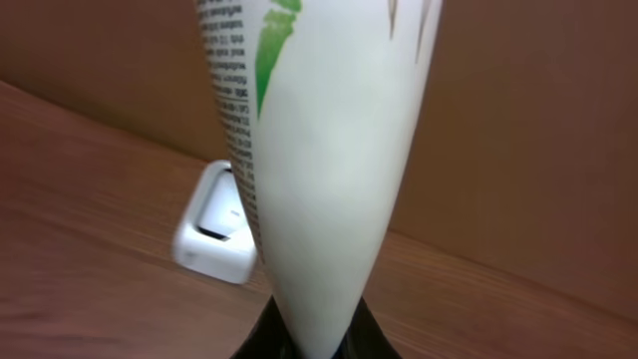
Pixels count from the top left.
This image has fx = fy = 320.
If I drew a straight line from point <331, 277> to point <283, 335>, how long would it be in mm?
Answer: 15 millimeters.
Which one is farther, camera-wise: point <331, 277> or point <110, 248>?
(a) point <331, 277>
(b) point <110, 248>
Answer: (b)
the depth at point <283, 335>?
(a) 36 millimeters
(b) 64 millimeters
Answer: (b)
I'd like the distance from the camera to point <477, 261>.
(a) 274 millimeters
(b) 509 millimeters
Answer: (b)
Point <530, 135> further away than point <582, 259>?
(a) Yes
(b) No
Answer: (b)
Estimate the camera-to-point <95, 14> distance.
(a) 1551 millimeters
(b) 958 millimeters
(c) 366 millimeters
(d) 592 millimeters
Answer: (c)
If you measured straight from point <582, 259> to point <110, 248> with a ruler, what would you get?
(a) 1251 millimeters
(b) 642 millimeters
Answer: (b)
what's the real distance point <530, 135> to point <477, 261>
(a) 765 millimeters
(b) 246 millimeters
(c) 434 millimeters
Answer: (b)
